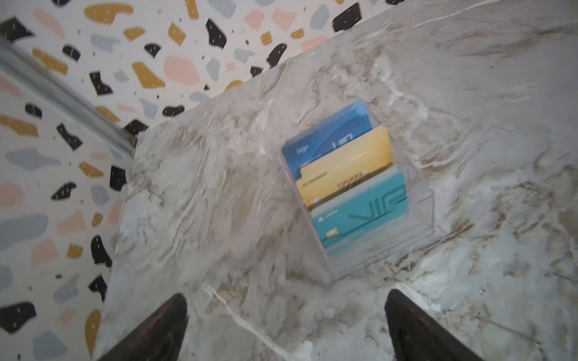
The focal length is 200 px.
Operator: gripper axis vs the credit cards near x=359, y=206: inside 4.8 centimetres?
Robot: No
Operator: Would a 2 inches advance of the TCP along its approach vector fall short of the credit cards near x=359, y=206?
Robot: Yes
